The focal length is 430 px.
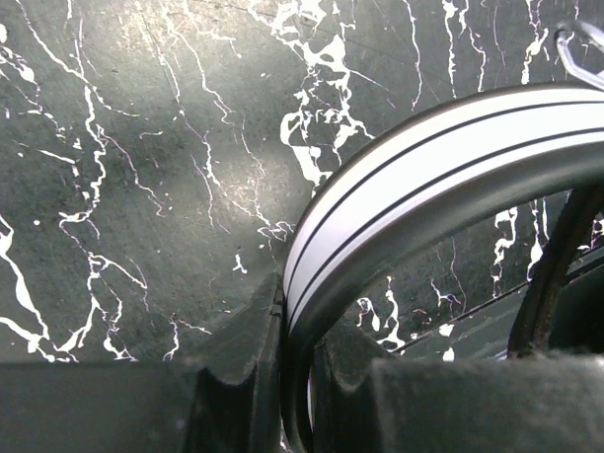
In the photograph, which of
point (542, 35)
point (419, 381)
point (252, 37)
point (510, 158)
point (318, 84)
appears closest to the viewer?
point (419, 381)

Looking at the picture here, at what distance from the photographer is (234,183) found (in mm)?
277

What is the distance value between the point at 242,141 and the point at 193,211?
0.179 feet

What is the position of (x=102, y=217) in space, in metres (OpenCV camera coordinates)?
(-0.121, -0.005, 0.258)

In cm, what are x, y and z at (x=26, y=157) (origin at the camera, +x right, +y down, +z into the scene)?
(-15.4, -3.8, 23.6)

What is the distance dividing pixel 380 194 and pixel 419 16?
0.243 m

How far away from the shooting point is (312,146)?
0.287m

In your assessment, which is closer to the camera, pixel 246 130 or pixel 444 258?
pixel 246 130

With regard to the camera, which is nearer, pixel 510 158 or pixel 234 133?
pixel 510 158

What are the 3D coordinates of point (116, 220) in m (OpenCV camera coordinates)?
(-0.114, -0.004, 0.261)

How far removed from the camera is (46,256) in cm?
25.5

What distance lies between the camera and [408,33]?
0.284 m

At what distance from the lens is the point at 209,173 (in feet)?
0.888

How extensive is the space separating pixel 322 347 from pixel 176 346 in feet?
0.792

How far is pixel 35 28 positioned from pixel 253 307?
20.8 cm

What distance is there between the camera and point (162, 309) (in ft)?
0.943

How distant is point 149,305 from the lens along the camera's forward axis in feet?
0.932

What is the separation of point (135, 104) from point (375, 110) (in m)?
0.154

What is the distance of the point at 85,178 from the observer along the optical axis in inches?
9.79

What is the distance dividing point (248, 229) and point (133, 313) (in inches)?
3.70

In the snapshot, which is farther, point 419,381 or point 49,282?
point 49,282

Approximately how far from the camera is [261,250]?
29.7 cm

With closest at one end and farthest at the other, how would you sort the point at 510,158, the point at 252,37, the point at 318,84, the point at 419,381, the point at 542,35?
the point at 419,381 < the point at 510,158 < the point at 252,37 < the point at 318,84 < the point at 542,35
